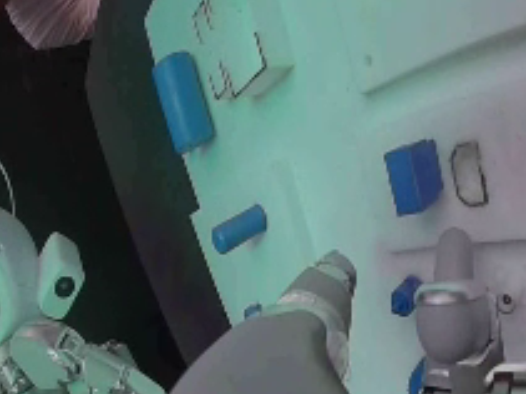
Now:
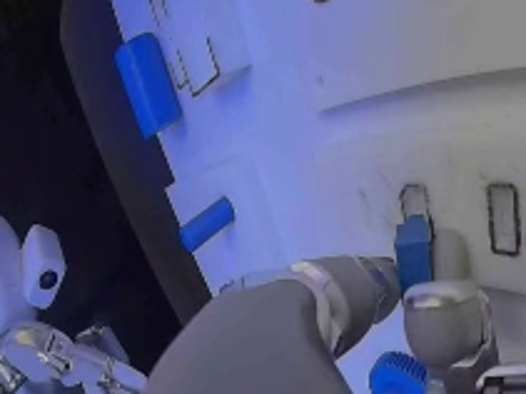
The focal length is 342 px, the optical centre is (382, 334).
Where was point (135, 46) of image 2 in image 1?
[173, 61]
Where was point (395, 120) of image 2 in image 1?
[443, 88]
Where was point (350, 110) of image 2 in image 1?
[397, 88]
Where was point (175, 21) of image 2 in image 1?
[220, 30]
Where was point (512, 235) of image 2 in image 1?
out of view
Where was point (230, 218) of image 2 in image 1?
[262, 226]
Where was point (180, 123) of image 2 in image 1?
[212, 141]
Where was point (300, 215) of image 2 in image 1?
[338, 212]
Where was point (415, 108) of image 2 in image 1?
[462, 73]
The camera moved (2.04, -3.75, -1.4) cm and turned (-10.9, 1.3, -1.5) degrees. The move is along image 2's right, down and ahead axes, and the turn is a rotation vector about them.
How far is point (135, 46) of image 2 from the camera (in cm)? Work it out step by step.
In image 1: (173, 61)
Lens distortion: too large to triangulate
Estimated depth ≈ 16.7 cm
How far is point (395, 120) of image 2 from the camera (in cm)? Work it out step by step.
In image 1: (443, 88)
Lens distortion: too large to triangulate
Estimated depth ≈ 12.5 cm
